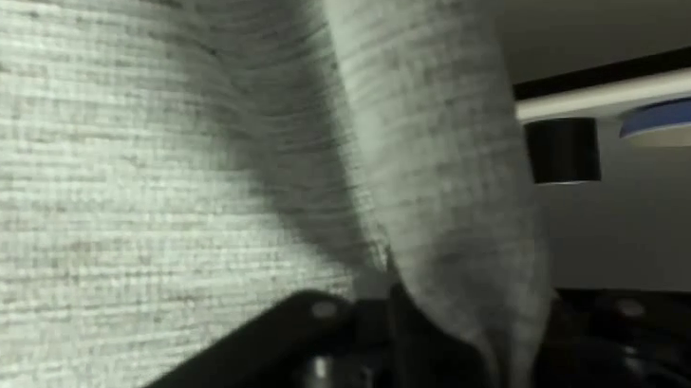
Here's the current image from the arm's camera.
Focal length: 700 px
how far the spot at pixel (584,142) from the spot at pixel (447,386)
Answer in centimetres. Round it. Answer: 116 cm
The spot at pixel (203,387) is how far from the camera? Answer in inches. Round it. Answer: 4 in
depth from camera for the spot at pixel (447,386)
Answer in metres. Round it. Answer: 0.10 m
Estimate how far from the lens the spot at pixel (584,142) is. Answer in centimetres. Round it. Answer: 119 cm
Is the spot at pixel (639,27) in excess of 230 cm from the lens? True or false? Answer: False
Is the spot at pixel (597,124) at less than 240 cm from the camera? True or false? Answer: True
